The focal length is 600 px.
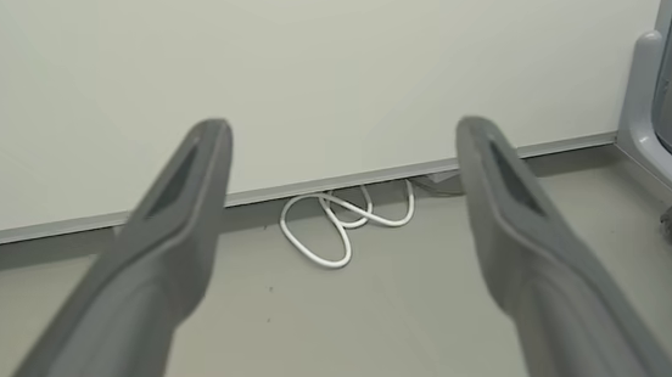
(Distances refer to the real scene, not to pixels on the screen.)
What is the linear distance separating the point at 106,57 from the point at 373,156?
36.2 cm

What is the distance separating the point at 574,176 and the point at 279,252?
47.0 centimetres

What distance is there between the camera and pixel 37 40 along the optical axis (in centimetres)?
64.3

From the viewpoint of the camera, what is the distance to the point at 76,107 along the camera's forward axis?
2.293 ft

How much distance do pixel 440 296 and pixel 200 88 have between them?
0.389 metres

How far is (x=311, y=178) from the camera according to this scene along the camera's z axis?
2.702 ft

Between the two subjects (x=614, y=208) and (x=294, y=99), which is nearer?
(x=294, y=99)

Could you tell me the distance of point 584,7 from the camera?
0.740 meters

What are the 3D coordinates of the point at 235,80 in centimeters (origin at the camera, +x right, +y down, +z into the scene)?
(-12.1, -13.1, 71.4)

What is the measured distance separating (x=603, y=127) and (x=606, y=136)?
0.070 feet

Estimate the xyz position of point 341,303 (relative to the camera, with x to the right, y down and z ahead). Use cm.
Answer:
(0.8, 13.8, 75.9)

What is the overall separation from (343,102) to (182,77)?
0.203 m

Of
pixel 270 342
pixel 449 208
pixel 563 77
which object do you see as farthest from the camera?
pixel 449 208

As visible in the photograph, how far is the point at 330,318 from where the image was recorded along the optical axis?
0.742m

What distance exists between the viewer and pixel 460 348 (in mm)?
699

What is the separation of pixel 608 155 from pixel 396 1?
49.3 cm

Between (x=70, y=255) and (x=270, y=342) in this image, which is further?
(x=70, y=255)

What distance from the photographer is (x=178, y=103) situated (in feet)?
2.358

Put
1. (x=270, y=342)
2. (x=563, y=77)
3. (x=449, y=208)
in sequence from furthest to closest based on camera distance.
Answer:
1. (x=449, y=208)
2. (x=563, y=77)
3. (x=270, y=342)

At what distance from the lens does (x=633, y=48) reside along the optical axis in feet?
2.599

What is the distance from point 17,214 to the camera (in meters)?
0.773

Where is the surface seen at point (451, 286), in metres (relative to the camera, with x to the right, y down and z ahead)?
(0.146, 0.121, 0.770)

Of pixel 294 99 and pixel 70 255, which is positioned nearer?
pixel 294 99
